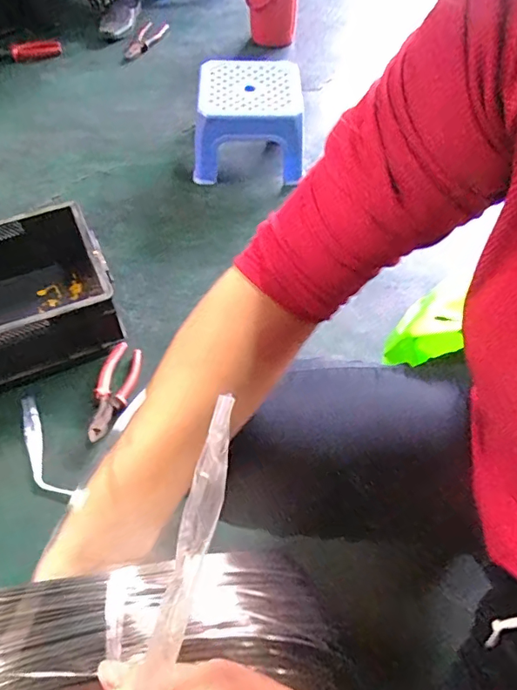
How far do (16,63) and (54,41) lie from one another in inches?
5.46

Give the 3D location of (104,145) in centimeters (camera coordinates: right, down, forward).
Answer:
(-33.6, -43.4, 107.8)

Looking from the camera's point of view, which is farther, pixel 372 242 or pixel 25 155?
pixel 25 155

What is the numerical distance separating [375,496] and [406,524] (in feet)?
0.12

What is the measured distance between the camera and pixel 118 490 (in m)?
0.31

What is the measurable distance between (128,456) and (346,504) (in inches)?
8.64

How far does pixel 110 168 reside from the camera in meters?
1.05

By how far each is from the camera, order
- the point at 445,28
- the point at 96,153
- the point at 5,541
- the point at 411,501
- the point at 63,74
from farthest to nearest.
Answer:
1. the point at 63,74
2. the point at 96,153
3. the point at 5,541
4. the point at 411,501
5. the point at 445,28

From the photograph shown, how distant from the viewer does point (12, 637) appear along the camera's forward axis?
0.865ft

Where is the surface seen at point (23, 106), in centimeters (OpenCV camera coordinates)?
(-50.8, -51.3, 106.4)

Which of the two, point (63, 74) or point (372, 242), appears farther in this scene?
point (63, 74)

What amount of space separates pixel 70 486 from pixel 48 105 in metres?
0.87

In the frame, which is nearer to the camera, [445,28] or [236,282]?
[445,28]

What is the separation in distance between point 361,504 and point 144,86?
4.099ft

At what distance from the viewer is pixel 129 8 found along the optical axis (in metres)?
1.42

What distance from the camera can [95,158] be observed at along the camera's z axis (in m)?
1.05

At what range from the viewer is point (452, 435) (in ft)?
1.48

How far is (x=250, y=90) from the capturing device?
99.1cm

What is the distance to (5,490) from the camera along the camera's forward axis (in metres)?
0.71

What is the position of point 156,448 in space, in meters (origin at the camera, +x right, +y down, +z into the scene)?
(-0.065, 0.065, 0.313)

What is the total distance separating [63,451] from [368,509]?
47.0 centimetres

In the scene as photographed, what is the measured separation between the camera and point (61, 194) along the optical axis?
3.302ft

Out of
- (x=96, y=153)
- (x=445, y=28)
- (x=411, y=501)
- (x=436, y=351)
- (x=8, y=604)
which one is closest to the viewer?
(x=445, y=28)
